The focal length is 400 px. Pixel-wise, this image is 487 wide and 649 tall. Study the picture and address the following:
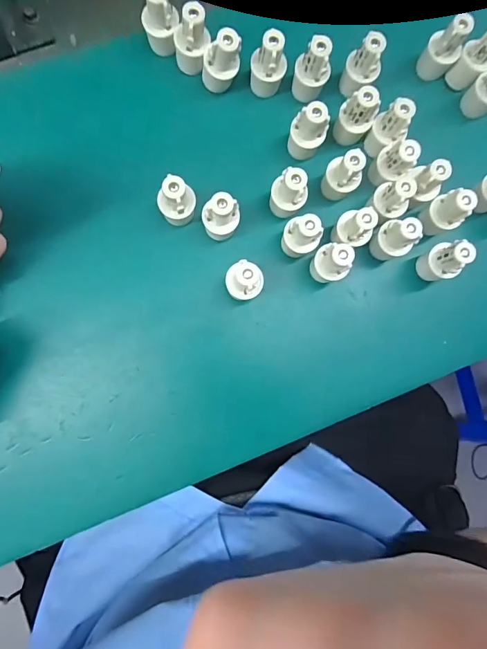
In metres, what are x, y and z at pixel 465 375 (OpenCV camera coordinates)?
(0.500, 0.115, 0.906)

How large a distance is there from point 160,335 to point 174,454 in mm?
80

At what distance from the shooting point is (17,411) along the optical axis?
0.26 m

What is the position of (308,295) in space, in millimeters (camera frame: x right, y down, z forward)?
(46, -20, 283)

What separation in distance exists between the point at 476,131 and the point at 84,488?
384mm

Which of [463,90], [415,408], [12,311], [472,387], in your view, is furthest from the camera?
[472,387]

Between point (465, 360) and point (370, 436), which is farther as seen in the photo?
point (370, 436)

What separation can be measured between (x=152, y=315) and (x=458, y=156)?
26.8 cm

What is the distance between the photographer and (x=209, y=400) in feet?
0.90

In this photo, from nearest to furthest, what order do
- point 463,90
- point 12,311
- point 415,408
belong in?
point 12,311, point 463,90, point 415,408

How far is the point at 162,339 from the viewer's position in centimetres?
27.4

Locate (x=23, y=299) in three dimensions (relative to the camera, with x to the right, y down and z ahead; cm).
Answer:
(-14.5, -1.7, 26.6)

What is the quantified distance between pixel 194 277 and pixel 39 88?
165 millimetres

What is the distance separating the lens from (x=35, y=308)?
10.47 inches

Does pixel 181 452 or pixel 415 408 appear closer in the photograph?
pixel 181 452

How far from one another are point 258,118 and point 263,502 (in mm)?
307

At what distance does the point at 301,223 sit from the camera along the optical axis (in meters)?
0.24

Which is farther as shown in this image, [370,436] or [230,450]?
[370,436]

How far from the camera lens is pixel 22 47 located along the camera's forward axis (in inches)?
10.71

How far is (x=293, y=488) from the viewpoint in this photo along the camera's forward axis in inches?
13.93

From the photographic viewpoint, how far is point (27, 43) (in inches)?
10.73

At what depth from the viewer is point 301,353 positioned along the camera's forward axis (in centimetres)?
28.0

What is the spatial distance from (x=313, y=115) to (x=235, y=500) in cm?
30.1
